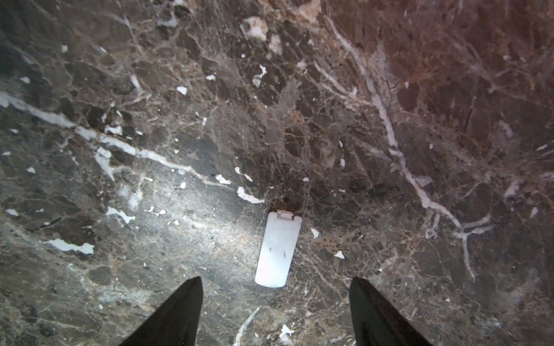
Query: Under 0.03 meters from my fingertips to the small pale cover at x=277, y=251? Write 1 for yes and 0 for no.
Result: 0
